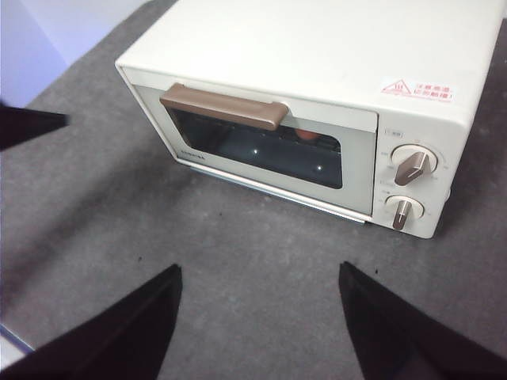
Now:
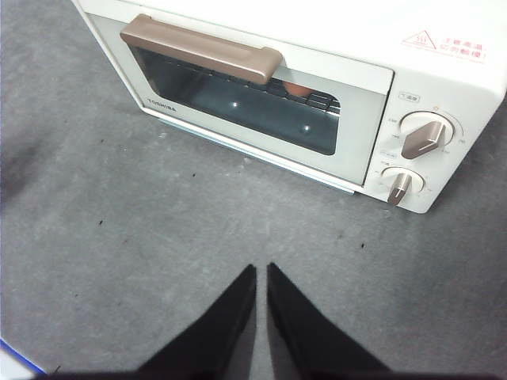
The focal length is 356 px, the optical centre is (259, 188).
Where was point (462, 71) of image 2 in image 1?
[432, 109]
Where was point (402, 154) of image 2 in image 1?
[396, 182]
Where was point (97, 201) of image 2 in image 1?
[137, 240]
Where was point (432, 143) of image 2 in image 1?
[417, 170]
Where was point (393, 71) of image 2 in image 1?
[377, 113]
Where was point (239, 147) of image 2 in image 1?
[260, 187]
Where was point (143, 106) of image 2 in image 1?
[177, 157]
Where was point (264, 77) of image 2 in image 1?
[274, 124]
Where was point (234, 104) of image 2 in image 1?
[255, 151]
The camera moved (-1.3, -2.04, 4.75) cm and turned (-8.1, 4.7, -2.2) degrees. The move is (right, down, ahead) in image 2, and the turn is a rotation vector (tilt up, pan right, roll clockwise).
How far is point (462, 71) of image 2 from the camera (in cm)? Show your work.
Same point in image 1: (432, 109)
Lens distortion: small
Without the rotation = (432, 109) rotated by (8.1, -4.7, 2.2) degrees = (407, 64)
Disparity in x = 407 - 462 = -55 px
Pixels from centre = 407 - 259 = 148 px
Depth = (focal length * move right - pixels from centre * move ahead) / disparity = (356 * (-1.3) - 148 * 4.75) / (-55) = (-462.8 - 703) / (-55) = -1165.8 / (-55) = 21.2 cm
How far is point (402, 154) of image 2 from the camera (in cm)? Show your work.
Same point in image 1: (396, 182)
Lens distortion: small
Without the rotation = (396, 182) rotated by (8.1, -4.7, 2.2) degrees = (366, 137)
Disparity in x = 366 - 402 = -36 px
Pixels from centre = 366 - 259 = 107 px
Depth = (focal length * move right - pixels from centre * move ahead) / disparity = (356 * (-1.3) - 107 * 4.75) / (-36) = (-462.8 - 508.25) / (-36) = -971.05 / (-36) = 27.0 cm
